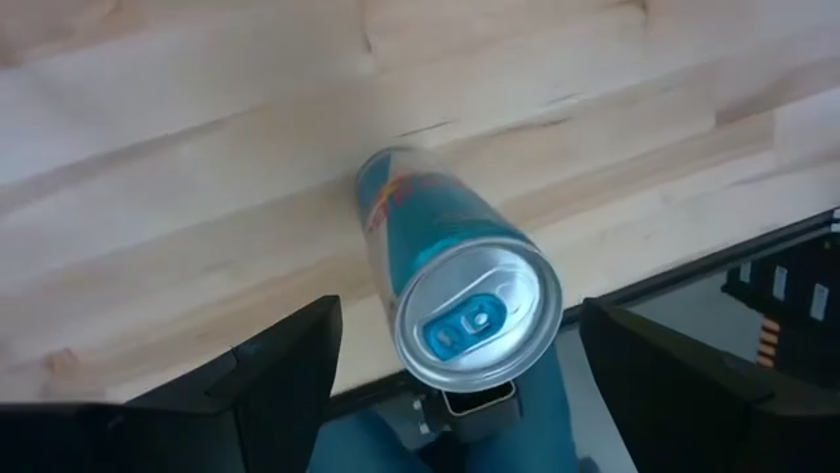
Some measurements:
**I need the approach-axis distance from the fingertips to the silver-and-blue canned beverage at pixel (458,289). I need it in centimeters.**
1

